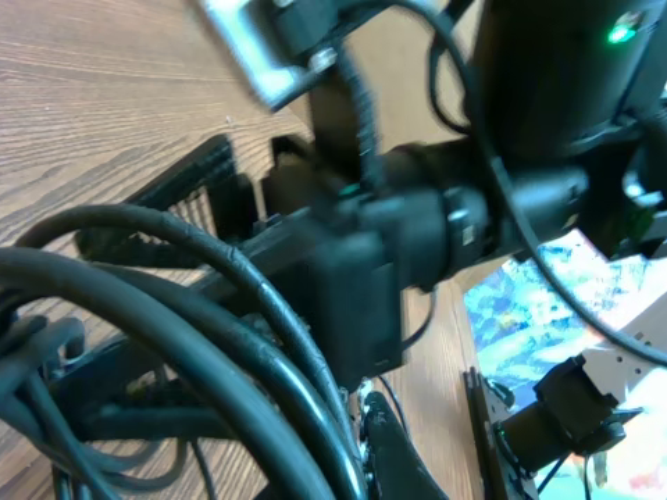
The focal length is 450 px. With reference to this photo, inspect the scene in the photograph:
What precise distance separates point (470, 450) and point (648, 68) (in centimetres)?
44.9

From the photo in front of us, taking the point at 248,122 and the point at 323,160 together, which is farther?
the point at 248,122

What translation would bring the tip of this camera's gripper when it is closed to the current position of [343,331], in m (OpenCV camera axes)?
(-0.002, -0.014, 0.015)

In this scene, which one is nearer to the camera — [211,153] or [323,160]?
[323,160]

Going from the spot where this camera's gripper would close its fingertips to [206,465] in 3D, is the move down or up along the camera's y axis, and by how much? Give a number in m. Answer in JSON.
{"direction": "down", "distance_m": 0.084}

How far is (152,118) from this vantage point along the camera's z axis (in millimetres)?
474

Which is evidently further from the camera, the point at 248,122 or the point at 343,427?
the point at 248,122

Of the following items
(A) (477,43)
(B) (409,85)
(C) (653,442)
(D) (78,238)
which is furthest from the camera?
(C) (653,442)

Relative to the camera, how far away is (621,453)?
1020 millimetres

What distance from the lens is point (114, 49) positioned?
0.52 meters

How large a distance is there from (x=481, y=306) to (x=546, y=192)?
35.37 inches

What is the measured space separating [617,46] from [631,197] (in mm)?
70

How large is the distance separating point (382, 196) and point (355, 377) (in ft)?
0.17

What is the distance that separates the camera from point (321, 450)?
2.63 inches

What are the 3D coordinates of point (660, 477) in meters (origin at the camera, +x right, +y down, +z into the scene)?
(0.770, 0.535, 1.005)

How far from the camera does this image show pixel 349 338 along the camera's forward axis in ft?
0.37

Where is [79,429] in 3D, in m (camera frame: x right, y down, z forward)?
(-0.061, 0.043, 0.112)

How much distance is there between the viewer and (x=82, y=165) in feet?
1.14

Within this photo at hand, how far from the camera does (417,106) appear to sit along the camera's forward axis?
2.904 feet

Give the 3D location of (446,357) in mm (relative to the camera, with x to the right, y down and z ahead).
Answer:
(162, 154, 635)

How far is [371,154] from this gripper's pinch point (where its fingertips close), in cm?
8.2

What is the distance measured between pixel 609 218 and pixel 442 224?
0.09 metres

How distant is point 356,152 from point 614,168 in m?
0.12

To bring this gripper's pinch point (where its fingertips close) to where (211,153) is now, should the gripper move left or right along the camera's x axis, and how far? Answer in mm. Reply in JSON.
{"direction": "left", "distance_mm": 58}

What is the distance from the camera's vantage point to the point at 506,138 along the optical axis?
0.17 m

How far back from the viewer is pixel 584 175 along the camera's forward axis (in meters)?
0.19

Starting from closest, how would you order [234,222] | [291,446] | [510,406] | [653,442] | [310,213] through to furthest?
[291,446] < [310,213] < [234,222] < [510,406] < [653,442]
